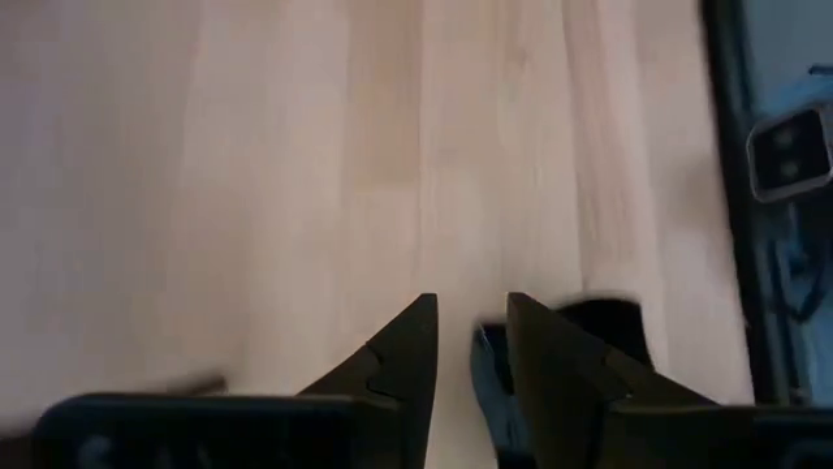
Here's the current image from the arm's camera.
Left or right of the claw is the black plate at (x=609, y=323)? Reply in plain English.

Right!

camera to the black plate at (x=609, y=323) distance pls
Measure in millimeters. Reply in plain English.

The camera is 235 millimeters from the black plate at (x=609, y=323).

Relative to the claw's center line in the wrist camera, how far up or down is the black plate at (x=609, y=323)? Measure in millimeters. Reply in plain English.

Moving 70 millimeters down aligns it.

